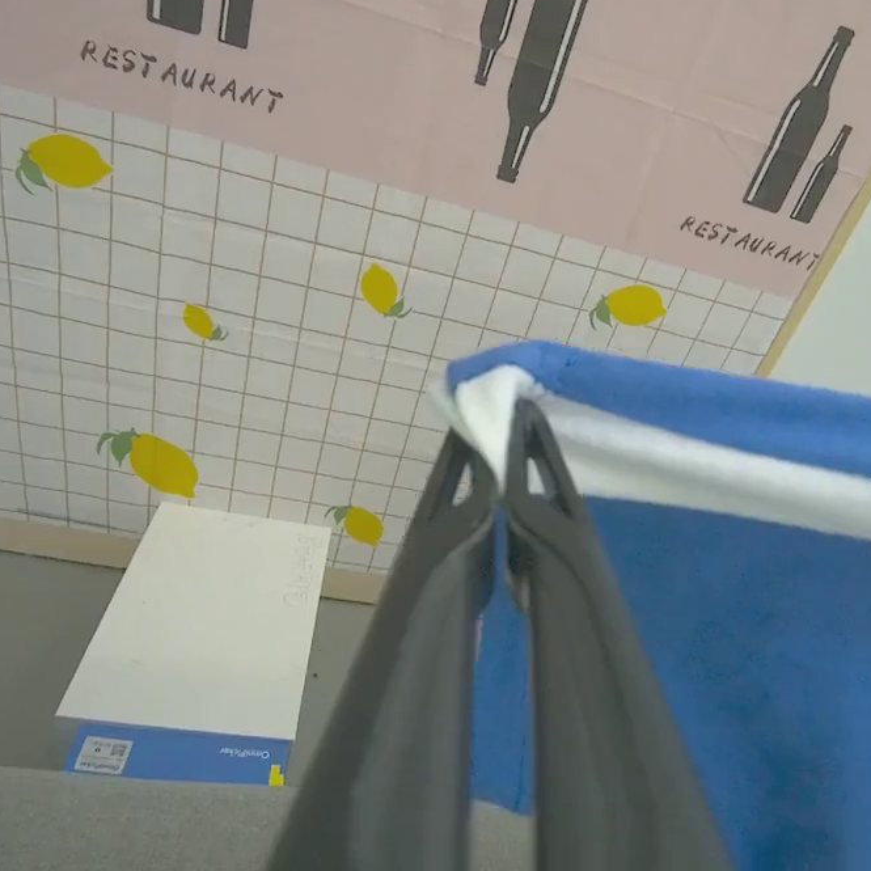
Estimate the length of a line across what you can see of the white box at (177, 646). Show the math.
Real size ~ 21.6 cm
Opposite edges: (95, 632), (307, 668)
Size in pixels = sqrt((307 - 95)**2 + (668 - 632)**2) = 215 px
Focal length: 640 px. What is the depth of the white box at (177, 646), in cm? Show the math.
Depth = focal length * real size / size in pixels = 640 * 21.6 / 215 = 64.3 cm
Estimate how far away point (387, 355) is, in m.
0.719
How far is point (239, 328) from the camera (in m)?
0.685
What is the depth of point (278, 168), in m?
0.603
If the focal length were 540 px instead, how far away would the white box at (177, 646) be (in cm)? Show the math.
Depth = focal length * real size / size in pixels = 540 * 21.6 / 215 = 54.3 cm
